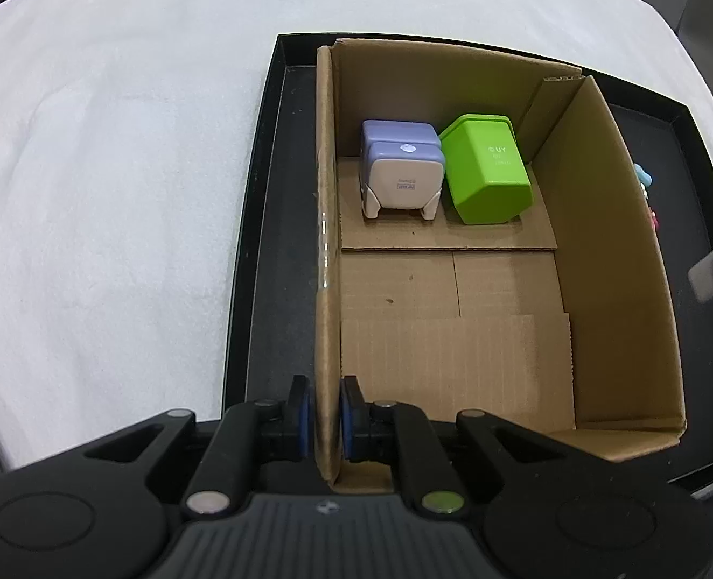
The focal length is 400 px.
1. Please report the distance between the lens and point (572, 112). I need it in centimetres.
20.6 cm from the camera.
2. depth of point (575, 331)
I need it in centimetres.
It's 22.5 cm away.
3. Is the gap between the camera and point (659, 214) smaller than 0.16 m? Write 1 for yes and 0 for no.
0
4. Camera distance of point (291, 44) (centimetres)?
Somewhere near 28.5 cm.
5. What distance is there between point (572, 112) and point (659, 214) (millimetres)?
That's roughly 162 mm.
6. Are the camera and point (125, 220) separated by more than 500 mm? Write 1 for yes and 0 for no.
0
